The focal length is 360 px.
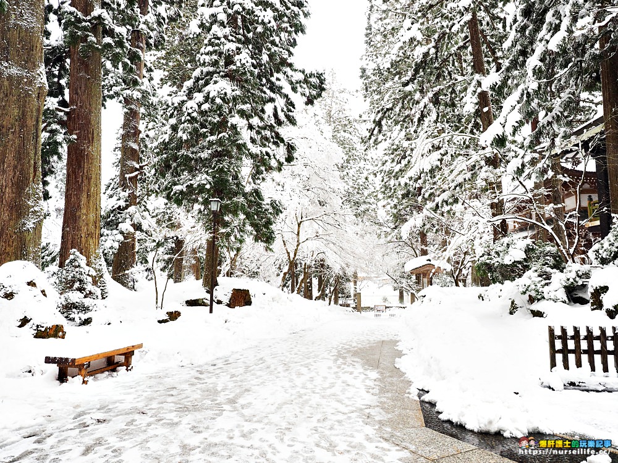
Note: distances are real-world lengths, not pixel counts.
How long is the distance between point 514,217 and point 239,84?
1202cm

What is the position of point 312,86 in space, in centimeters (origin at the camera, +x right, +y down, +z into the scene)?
(17, -729, 1823)

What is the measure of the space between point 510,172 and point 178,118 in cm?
1256

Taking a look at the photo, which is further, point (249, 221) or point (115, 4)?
point (249, 221)

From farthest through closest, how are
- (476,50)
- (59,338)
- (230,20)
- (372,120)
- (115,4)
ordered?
(372,120)
(230,20)
(476,50)
(115,4)
(59,338)

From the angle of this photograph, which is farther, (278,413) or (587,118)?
(587,118)

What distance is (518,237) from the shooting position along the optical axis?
32.1ft

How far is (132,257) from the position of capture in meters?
15.0

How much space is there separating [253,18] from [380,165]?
17303mm

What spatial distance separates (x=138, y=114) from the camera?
1593cm

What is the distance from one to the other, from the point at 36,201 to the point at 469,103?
13123mm

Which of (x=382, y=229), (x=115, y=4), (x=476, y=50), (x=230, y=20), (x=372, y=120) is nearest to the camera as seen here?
(x=115, y=4)

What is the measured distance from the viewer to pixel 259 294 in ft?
53.9

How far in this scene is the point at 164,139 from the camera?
50.0ft

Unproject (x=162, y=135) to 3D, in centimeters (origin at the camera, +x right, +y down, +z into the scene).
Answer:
(-618, -406, 1539)

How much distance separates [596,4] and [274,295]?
14.9 m

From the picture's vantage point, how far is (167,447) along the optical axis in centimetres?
374

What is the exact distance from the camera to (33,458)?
353cm

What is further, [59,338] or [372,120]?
[372,120]

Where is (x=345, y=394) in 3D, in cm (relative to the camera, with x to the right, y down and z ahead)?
(57, 256, 571)

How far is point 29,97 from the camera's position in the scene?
7707mm

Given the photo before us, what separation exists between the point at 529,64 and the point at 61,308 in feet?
40.6

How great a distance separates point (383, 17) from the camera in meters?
20.4
